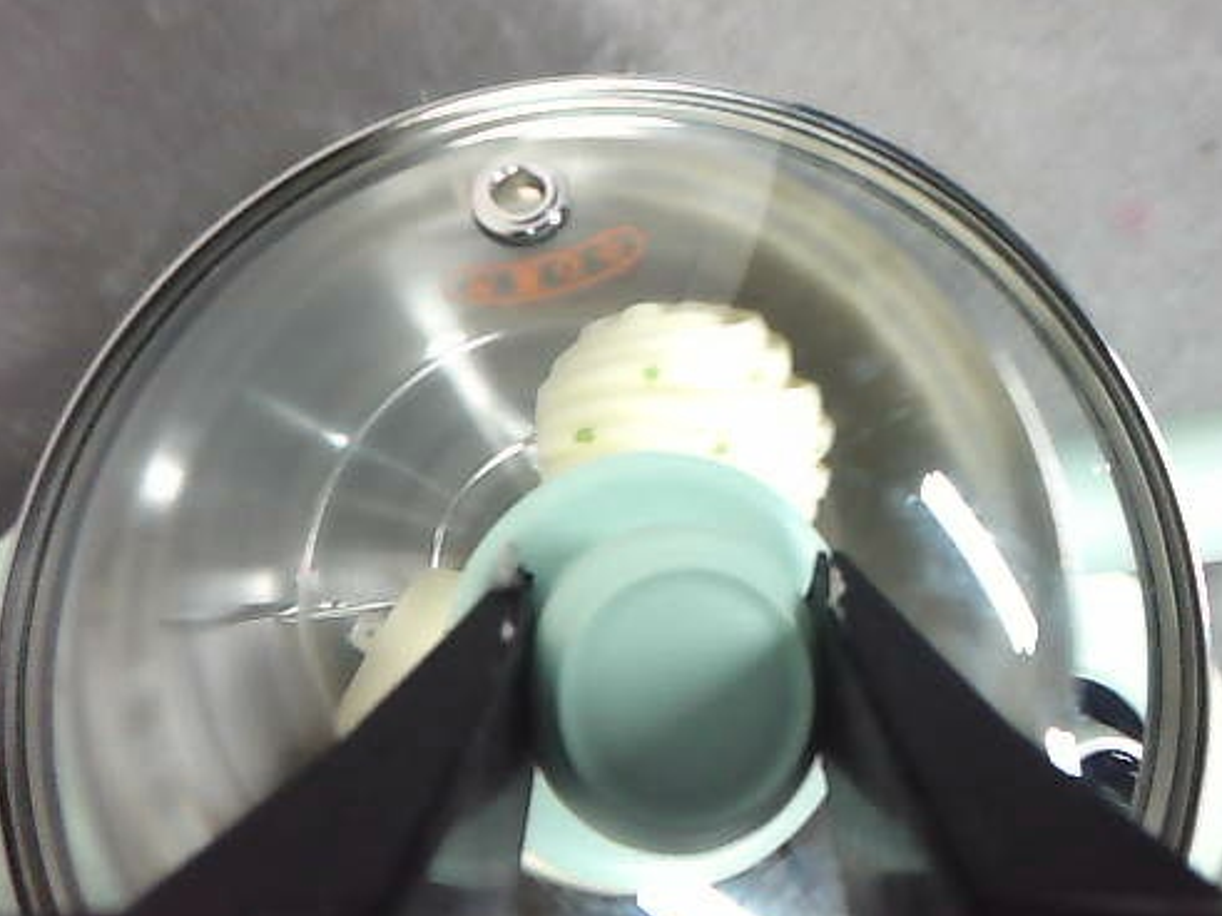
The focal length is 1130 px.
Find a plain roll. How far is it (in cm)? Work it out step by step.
Position in the image: (401, 638)
Endpoints: (336, 723), (457, 572)
Apparent span = sqrt((457 - 336)^2 + (723 - 572)^2) = 193 px
True span: about 3.2 cm
Depth = focal length * true span / apparent span = 1130 * 3.2 / 193 = 18.7 cm
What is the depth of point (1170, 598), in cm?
16.4
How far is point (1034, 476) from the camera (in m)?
0.18
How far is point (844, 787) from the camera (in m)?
0.10
